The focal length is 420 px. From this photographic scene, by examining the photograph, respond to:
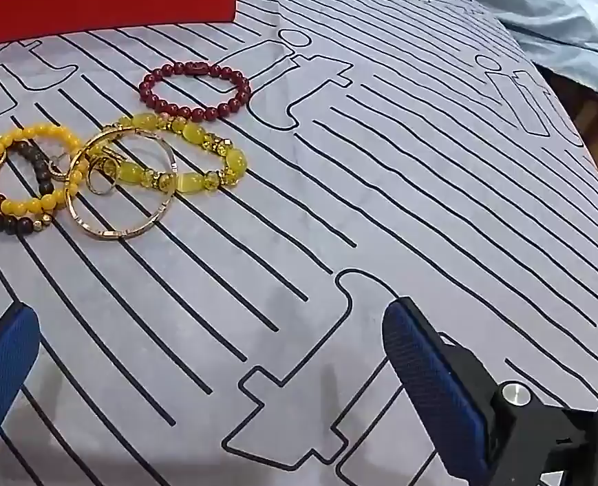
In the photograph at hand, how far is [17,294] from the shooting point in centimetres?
15.5

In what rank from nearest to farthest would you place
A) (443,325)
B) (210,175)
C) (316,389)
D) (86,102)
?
(316,389) < (443,325) < (210,175) < (86,102)

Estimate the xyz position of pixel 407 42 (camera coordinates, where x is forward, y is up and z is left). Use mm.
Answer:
(325, 163, -99)

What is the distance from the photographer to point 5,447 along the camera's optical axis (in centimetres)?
11.8

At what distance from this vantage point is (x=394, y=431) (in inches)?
6.02

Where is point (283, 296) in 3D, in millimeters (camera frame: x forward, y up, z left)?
(180, -22, 6)

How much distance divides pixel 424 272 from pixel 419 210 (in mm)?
38

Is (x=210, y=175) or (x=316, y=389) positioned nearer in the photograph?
(x=316, y=389)

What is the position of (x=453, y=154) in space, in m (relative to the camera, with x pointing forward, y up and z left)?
(0.249, 0.051, -0.098)

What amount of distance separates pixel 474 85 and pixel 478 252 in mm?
162

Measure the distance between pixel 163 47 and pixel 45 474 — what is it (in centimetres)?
27.3

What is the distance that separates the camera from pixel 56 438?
0.416 ft

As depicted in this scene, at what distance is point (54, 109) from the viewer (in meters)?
0.221

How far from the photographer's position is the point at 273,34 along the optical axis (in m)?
0.299

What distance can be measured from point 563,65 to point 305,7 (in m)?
0.426

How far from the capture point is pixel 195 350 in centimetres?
15.9

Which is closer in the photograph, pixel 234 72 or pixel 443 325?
pixel 443 325

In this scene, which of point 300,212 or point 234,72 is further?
point 234,72

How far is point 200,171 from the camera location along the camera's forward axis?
21.2cm

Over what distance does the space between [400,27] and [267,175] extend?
0.228 meters

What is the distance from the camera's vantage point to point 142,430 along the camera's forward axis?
0.137 meters

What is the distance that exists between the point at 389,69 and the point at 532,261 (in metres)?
0.170

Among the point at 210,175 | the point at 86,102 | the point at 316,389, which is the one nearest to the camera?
the point at 316,389
